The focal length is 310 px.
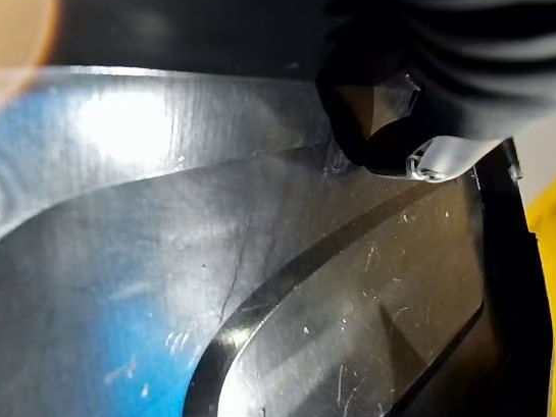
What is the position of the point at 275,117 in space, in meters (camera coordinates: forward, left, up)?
(0.105, 0.001, 0.031)

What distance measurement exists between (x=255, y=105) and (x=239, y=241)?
4.4cm

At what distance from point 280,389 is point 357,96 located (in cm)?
10.6

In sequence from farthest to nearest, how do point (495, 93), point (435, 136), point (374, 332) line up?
point (374, 332)
point (435, 136)
point (495, 93)

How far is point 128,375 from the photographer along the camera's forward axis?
0.221 feet

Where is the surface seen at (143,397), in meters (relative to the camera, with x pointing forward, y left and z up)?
(0.073, 0.032, -0.045)

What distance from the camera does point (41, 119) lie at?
0.06 meters

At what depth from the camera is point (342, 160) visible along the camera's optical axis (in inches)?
4.73

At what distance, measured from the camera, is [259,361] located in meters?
0.08

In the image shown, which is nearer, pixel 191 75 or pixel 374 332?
pixel 191 75

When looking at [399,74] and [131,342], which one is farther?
[399,74]

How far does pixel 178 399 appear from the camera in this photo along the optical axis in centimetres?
7.4

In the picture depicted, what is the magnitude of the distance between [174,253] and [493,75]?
0.248ft

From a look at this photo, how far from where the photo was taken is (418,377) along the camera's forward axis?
0.499ft

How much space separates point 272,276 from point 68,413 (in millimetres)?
59

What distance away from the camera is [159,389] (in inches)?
2.86

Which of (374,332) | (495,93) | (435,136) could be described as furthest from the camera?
(374,332)

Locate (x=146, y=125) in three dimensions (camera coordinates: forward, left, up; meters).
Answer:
(0.077, 0.033, 0.021)

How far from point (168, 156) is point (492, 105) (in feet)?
0.24

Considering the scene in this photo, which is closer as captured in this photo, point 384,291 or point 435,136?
point 435,136

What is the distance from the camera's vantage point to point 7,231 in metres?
0.05

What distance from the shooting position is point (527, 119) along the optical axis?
60 mm
